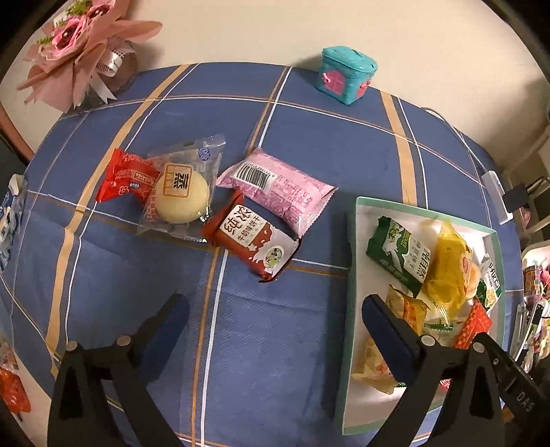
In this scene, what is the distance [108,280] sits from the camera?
173 mm

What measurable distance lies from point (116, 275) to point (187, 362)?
0.117 meters

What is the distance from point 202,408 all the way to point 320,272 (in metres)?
0.177

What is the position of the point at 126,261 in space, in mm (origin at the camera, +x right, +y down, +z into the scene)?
(-156, 29, 183)

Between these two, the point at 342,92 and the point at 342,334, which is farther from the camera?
the point at 342,92

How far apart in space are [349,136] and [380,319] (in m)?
0.249

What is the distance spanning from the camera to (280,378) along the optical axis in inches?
6.14

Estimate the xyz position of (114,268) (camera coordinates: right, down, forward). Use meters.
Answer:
(-0.172, 0.036, 0.179)

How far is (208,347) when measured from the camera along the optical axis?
0.162m

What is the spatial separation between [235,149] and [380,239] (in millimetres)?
190

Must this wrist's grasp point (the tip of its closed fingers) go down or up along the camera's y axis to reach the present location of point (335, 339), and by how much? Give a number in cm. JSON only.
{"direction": "down", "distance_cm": 6.1}

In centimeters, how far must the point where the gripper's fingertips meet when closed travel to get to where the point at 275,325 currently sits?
6.2

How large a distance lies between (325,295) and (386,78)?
430 mm

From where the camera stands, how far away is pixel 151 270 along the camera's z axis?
0.182 m

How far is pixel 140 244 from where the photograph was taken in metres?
0.190

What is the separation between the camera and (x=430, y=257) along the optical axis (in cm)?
17.7

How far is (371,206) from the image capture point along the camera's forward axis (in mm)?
200

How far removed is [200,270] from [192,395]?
0.408 feet

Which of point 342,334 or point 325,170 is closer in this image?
point 342,334

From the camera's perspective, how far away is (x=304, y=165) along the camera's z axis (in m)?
0.231

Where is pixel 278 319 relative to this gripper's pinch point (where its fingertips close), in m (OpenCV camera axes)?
(0.004, 0.040, 0.045)

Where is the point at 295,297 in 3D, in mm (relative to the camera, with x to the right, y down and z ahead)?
(20, 56, 183)

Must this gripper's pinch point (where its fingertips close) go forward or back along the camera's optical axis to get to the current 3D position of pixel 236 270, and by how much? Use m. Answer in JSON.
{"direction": "forward", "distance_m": 0.058}

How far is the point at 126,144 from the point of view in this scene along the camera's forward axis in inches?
9.32
